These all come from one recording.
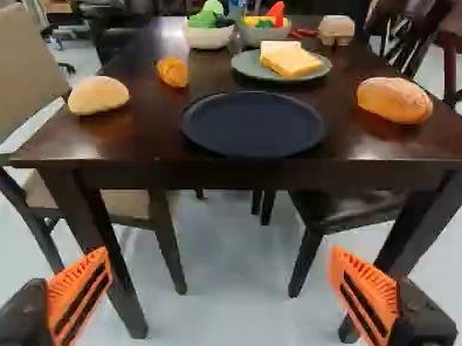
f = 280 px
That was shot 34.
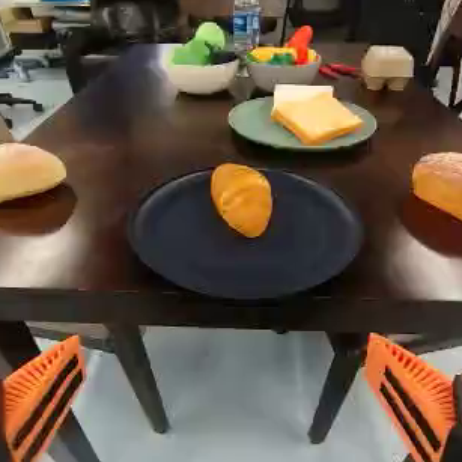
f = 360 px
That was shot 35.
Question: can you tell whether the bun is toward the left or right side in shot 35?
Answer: left

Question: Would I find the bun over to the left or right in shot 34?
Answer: left

